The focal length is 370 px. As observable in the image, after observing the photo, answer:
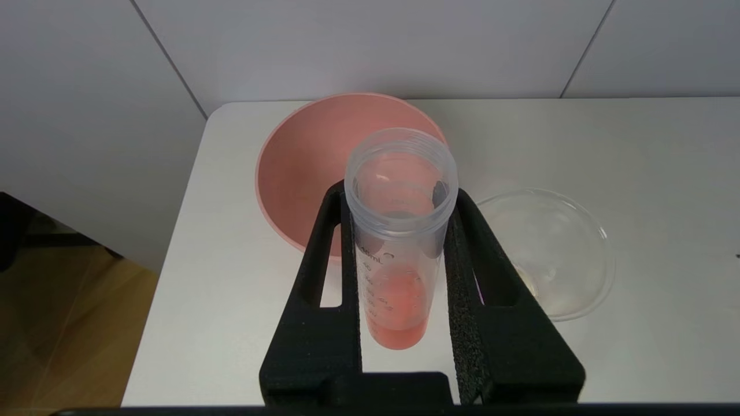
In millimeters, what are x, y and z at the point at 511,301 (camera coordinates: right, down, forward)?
(32, 21, 81)

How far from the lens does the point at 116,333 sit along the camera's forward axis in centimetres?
107.3

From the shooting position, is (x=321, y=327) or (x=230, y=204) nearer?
(x=321, y=327)

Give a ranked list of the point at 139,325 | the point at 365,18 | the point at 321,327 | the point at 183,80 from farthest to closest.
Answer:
the point at 139,325, the point at 183,80, the point at 365,18, the point at 321,327

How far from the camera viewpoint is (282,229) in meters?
0.28

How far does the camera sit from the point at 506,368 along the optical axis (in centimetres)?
6.5

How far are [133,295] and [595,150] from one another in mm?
1246

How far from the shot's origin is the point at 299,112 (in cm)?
30.8

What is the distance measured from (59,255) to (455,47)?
1.41 meters

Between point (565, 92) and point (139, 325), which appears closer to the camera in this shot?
point (565, 92)

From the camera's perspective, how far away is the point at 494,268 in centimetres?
8.9

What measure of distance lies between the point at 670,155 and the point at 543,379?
15.76 inches

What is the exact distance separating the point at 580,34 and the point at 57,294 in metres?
1.47

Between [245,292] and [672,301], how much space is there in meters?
0.35

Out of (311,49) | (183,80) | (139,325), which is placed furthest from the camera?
(139,325)

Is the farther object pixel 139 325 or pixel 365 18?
pixel 139 325

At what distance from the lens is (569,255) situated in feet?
1.04

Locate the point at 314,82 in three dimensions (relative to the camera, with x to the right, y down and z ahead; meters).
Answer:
(-0.054, -0.127, 0.388)

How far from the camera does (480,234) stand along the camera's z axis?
99 millimetres

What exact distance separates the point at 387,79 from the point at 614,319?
11.61 inches

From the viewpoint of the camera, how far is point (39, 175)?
55.7 cm

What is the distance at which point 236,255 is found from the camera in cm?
34.0

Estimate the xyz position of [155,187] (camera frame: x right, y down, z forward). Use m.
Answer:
(-0.334, -0.028, 0.587)
